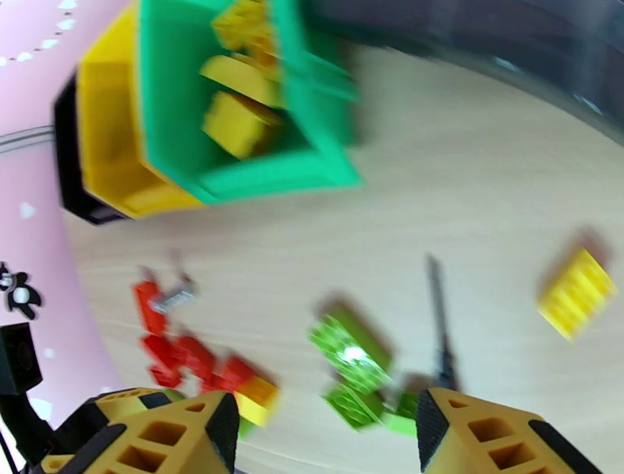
If the gripper stays where it is, which is closer to its fingertips, the lone yellow brick located at 579,295 or the yellow bin located at 117,157?
Options: the yellow bin | the lone yellow brick
Answer: the lone yellow brick
Of the blurred dark tray located at 483,38 and the black bin located at 72,175, which is farther away from the fingertips on the gripper?
Options: the blurred dark tray | the black bin
Answer: the black bin
After a forward step of 6 cm, would the gripper's fingertips sit short of the thin screwdriver located at 440,313?
Options: Yes | No
Answer: Yes
On screen, is the thin screwdriver located at 440,313 positioned down or up compared with the green bin located at 266,184?
Options: down | up
Answer: down
